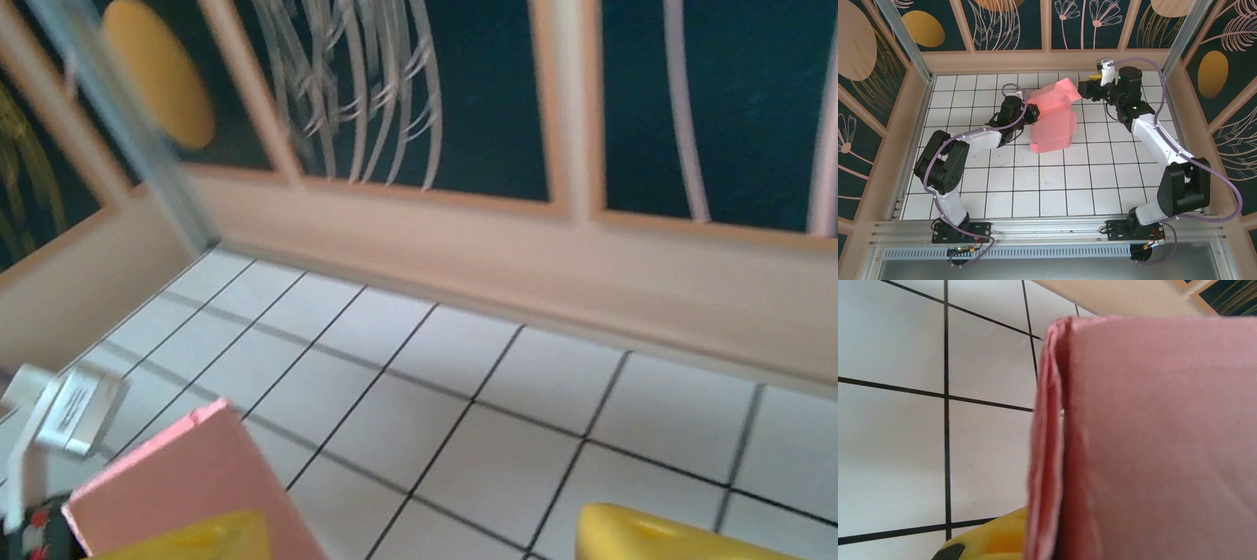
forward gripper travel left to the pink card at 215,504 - 51 mm.
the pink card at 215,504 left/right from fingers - 58 mm to the left.
